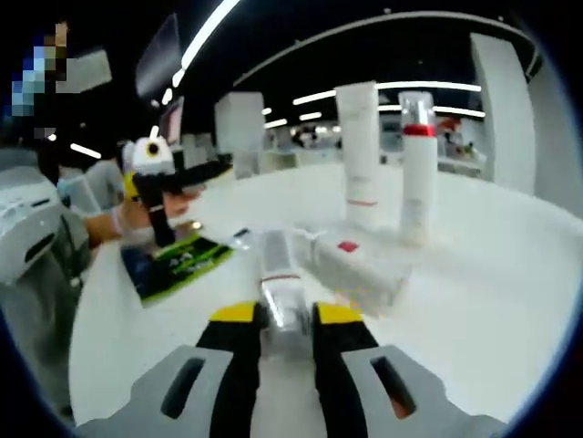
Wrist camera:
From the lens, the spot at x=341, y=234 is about 0.233 meters away.
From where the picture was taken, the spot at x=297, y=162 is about 3.236 meters away.
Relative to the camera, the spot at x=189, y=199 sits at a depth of 0.292 meters.
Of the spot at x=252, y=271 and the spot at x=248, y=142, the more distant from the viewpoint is the spot at x=248, y=142.
